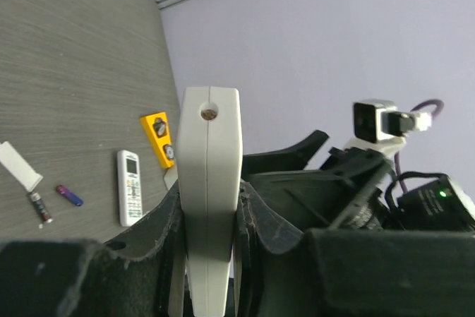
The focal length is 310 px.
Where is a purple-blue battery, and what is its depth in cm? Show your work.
Position in the image: (71, 197)
Endpoints: (57, 186), (82, 205)
Apparent size = sqrt((82 - 57)^2 + (205 - 186)^2) = 31 px
Physical size: about 4.4 cm
Distance from the camera = focal length * physical size / apparent size = 310 * 4.4 / 31 = 44.0 cm
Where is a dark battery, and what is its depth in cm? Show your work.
Position in the image: (34, 196)
Endpoints: (32, 192), (48, 222)
Apparent size = sqrt((48 - 32)^2 + (222 - 192)^2) = 34 px
Physical size: about 4.2 cm
Distance from the camera = focal length * physical size / apparent size = 310 * 4.2 / 34 = 38.3 cm
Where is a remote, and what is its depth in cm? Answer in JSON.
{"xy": [127, 159], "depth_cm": 54.1}
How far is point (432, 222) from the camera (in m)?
0.29
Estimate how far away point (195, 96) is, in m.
0.10
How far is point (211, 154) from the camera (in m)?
0.09
